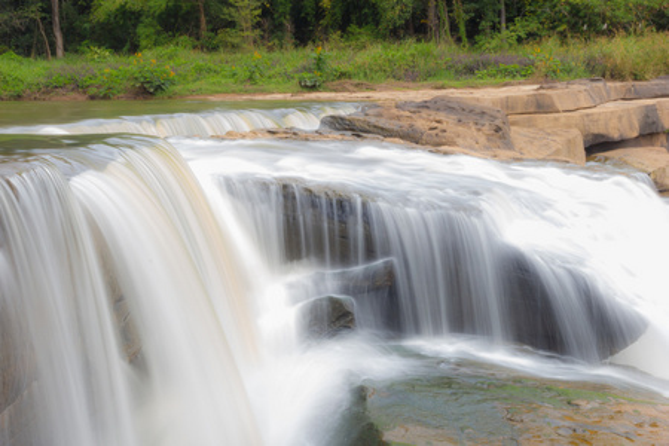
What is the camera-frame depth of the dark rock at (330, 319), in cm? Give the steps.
Edges: (299, 316), (354, 316)
Actual size parallel to the image plane ≈ 38.7 cm
Size in the image = 354 − 299 = 55 px
Focal length ≈ 620 px
Distance from the camera = focal length × actual size ÷ size in the image = 620 × 38.7 ÷ 55 = 436.3 cm
